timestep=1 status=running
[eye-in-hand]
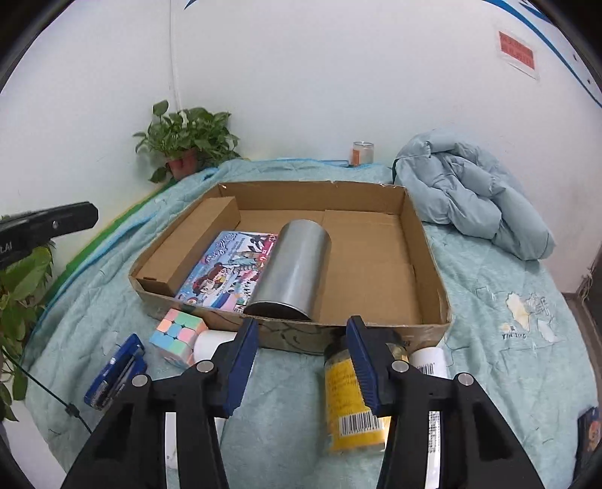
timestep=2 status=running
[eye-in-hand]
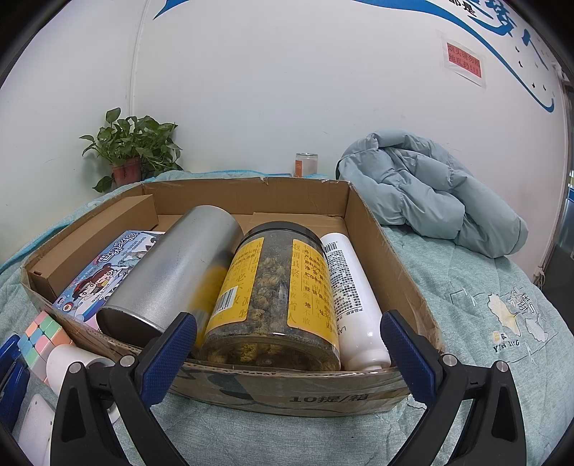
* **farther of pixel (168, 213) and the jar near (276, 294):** pixel (168, 213)
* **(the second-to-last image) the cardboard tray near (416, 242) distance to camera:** 0.34 m
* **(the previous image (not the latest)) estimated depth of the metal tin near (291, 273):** 0.26 m
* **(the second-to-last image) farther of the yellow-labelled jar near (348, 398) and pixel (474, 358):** pixel (474, 358)
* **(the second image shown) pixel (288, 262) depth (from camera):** 0.13 m
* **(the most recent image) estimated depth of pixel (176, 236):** 0.17 m
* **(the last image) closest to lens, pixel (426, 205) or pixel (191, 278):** pixel (191, 278)
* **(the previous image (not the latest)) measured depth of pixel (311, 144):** 0.87 m
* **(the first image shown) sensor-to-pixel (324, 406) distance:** 0.21 m
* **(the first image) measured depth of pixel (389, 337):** 0.20 m
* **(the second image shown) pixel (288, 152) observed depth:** 0.81 m
